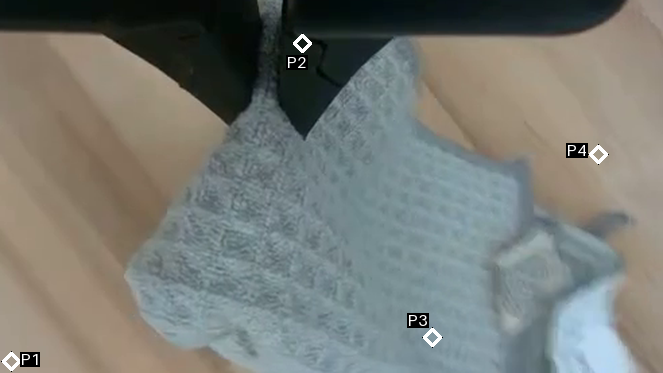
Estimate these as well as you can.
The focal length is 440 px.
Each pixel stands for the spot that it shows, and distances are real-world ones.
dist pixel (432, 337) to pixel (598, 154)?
It comes to 135mm.
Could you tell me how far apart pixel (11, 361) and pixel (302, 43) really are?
Around 145mm, point to point.
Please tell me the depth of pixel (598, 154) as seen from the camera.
Its depth is about 222mm.
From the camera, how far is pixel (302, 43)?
Its depth is about 61mm.
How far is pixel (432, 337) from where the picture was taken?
158mm from the camera.
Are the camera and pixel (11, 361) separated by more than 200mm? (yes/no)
no
